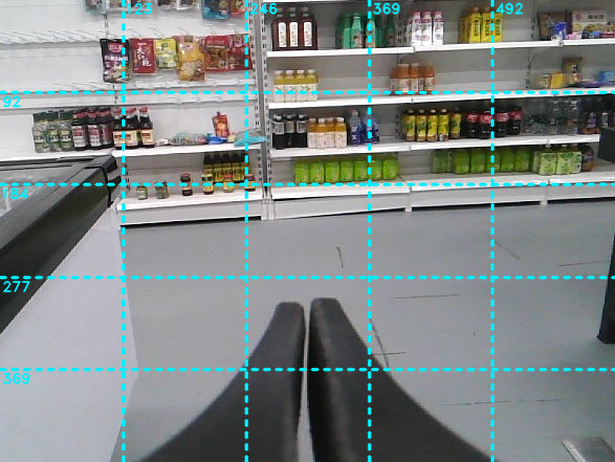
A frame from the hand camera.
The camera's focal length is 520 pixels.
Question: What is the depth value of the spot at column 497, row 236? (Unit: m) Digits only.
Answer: 2.86

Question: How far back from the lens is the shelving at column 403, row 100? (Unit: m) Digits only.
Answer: 3.20

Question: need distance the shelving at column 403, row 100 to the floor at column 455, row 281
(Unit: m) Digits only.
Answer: 1.35

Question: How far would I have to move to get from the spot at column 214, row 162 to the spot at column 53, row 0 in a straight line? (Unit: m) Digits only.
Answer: 1.33

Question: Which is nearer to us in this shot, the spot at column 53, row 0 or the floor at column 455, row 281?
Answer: floor at column 455, row 281

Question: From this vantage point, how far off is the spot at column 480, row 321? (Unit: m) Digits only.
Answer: 2.00

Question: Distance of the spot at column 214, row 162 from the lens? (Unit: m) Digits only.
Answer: 3.36

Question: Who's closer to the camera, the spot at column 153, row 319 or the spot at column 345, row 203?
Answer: spot at column 153, row 319

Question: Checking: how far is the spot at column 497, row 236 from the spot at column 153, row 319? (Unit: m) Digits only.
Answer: 1.85

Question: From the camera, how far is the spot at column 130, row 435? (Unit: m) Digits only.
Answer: 1.48

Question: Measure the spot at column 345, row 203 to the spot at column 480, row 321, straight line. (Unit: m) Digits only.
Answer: 1.43

